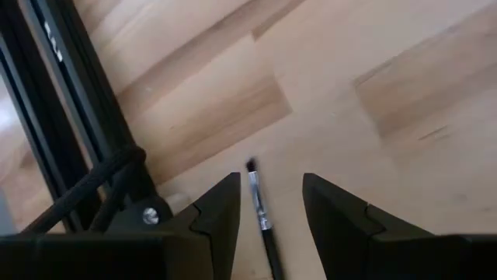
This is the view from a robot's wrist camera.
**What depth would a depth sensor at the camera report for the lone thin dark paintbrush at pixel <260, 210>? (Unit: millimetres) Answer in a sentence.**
Measured from the camera, the lone thin dark paintbrush at pixel <260, 210> is 133 mm away.

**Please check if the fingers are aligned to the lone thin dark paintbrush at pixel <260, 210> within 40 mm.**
Yes.

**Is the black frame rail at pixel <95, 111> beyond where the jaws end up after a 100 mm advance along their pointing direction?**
No.

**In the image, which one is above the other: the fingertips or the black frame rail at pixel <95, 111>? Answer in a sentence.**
In the image, the black frame rail at pixel <95, 111> is above the fingertips.

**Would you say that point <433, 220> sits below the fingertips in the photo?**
Yes.

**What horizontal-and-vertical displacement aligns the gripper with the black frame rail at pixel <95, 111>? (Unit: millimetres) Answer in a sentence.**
The horizontal and vertical correction to target the black frame rail at pixel <95, 111> is 109 mm to the left and 20 mm up.

